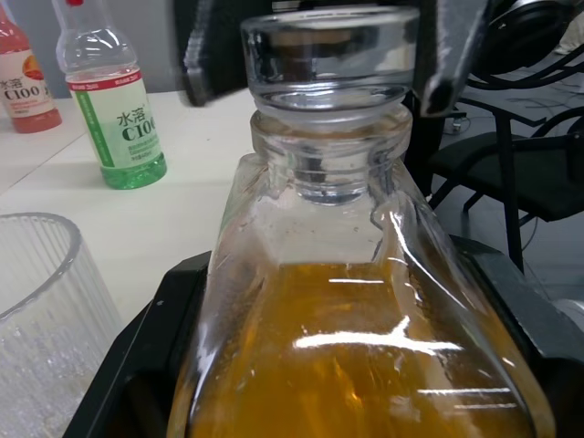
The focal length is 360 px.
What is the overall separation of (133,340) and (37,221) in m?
0.103

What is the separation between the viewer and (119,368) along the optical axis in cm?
6.1

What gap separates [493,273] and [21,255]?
0.165m

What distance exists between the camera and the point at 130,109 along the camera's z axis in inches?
12.97

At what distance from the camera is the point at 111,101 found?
0.318 m

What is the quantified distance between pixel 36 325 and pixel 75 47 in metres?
0.279

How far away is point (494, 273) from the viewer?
7.0 centimetres

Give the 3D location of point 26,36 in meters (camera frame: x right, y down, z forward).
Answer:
(-0.368, -0.254, 0.495)

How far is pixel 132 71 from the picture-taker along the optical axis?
32.7 cm

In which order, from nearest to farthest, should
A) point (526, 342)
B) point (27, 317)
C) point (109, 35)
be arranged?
point (526, 342) < point (27, 317) < point (109, 35)

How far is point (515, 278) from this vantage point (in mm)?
69

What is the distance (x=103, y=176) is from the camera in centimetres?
35.6

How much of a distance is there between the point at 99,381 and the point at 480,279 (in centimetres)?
7.2

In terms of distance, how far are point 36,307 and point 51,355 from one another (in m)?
0.020

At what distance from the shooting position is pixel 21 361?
10.6 cm

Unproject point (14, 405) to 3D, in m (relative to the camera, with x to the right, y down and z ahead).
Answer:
(-0.086, 0.057, 0.111)

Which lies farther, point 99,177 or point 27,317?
point 99,177

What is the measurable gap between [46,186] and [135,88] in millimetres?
143

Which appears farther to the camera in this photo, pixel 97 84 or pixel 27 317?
pixel 97 84

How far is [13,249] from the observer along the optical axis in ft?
0.465

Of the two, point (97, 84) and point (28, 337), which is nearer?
point (28, 337)

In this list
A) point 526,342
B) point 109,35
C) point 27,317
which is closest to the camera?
point 526,342

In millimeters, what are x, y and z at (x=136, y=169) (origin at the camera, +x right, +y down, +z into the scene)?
(-150, -49, 348)
